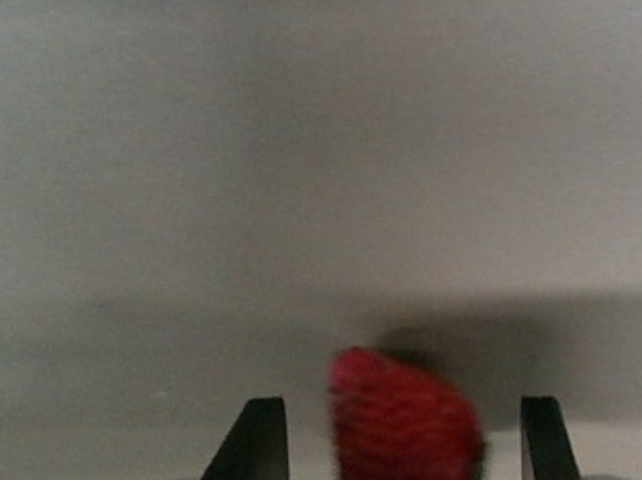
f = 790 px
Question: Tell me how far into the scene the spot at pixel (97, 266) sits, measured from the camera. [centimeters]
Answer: 17.3 cm

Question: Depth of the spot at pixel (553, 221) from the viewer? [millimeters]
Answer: 149 mm

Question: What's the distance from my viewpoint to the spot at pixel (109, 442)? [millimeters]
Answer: 197 mm

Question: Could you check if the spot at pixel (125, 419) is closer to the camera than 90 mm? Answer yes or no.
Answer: no

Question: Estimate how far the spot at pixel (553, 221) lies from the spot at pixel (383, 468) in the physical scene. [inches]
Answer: 2.2 in

